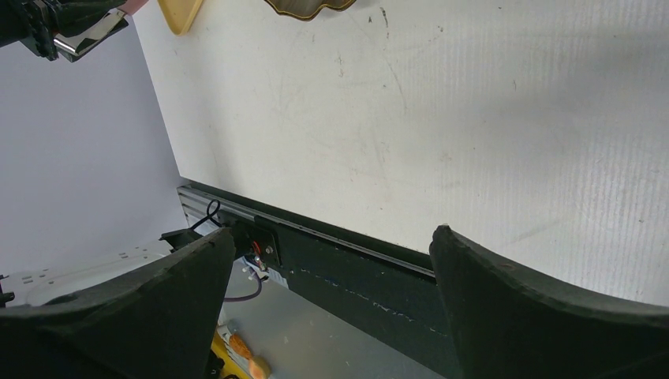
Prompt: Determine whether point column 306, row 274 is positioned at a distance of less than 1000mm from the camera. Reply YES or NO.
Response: YES.

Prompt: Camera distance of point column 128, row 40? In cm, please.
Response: 71.0

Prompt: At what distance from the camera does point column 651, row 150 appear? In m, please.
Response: 0.210

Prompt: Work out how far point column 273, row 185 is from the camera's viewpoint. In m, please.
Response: 0.528

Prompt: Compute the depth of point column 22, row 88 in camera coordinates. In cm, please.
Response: 61.3

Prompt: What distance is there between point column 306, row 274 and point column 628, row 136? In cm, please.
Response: 43.9

